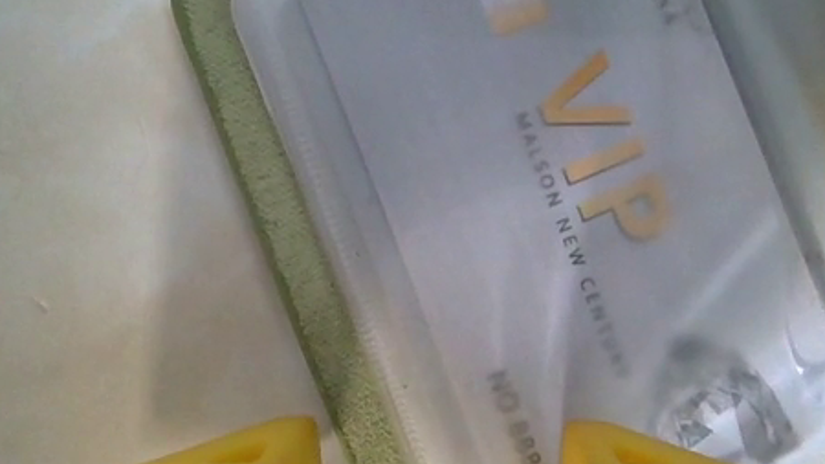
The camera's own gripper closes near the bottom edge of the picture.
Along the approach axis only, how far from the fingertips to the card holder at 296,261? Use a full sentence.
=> Along the tool axis, the card holder at 296,261 sits beyond the tool tip by 1.6 centimeters.
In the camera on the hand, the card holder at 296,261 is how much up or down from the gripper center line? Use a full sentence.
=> In the tool frame, the up-or-down offset from the tool line to the card holder at 296,261 is 2.0 centimeters up.
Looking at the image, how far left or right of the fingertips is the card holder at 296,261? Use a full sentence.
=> In the left-right direction, the card holder at 296,261 is displaced from the claw by 2.0 centimeters to the left.
